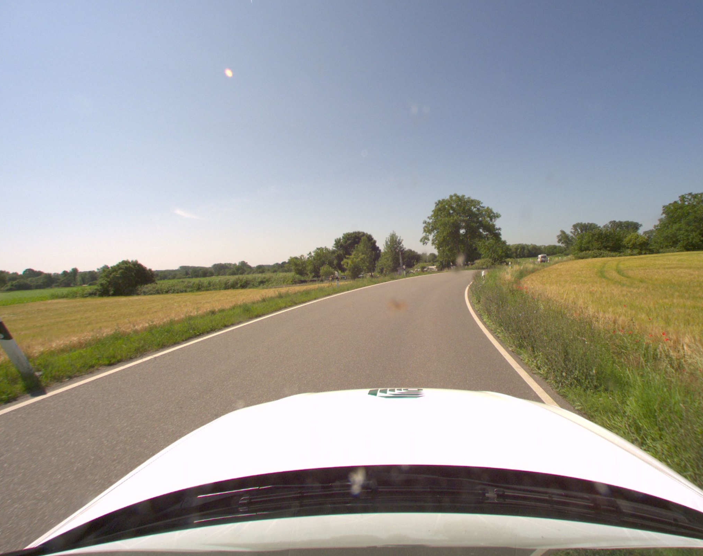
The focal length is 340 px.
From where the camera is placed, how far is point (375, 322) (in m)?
8.62

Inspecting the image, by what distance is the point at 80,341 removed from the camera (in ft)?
38.1

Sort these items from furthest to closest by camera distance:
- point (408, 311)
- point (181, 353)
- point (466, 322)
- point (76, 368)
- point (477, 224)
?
point (477, 224)
point (408, 311)
point (466, 322)
point (181, 353)
point (76, 368)

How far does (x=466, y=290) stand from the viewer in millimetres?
16618

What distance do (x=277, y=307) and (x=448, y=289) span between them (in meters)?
9.74

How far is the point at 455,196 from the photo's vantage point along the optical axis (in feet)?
157

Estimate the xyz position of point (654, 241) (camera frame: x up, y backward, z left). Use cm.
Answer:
(837, -7115, -7196)

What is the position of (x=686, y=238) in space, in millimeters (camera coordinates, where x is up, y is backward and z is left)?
(8069, -62844, -71189)

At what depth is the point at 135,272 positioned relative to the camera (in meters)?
77.3

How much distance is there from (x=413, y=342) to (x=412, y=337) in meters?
0.38

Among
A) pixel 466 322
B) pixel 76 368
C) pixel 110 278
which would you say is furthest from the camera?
pixel 110 278

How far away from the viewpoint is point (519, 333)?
17.3ft

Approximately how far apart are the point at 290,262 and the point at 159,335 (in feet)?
229

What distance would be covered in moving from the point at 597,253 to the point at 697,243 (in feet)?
77.1

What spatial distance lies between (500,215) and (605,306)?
4067cm

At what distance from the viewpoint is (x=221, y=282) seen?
224 feet

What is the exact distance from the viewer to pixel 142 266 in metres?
81.2

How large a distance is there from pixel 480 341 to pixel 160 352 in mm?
5725

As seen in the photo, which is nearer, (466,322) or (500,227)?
(466,322)

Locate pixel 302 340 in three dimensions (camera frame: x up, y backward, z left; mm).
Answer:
(-1197, -6751, 907)

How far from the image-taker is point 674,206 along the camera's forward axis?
218 ft

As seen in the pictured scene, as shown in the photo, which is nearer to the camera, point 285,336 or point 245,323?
point 285,336

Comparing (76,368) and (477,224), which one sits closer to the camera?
(76,368)
